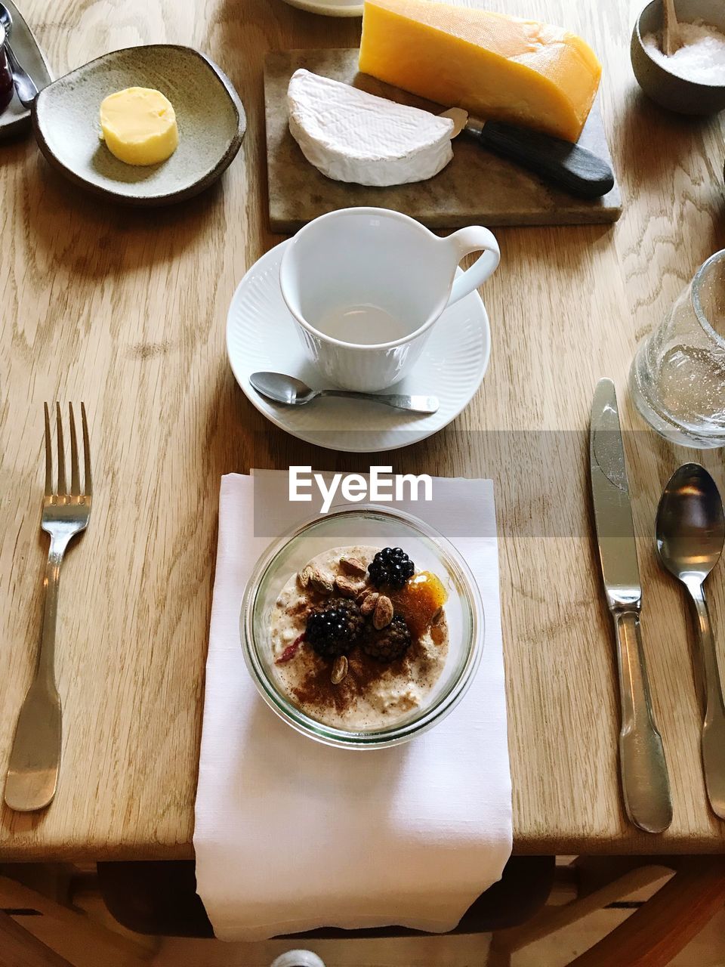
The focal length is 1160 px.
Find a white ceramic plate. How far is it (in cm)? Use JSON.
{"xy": [352, 418], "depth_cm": 60.7}
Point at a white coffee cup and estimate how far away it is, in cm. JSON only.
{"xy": [376, 289], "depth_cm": 62.5}
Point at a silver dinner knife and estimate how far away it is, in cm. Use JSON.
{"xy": [627, 619], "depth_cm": 57.1}
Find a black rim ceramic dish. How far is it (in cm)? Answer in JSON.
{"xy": [192, 113], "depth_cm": 71.1}
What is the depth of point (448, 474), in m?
0.611
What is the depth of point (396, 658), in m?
0.527
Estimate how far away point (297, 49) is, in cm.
75.3
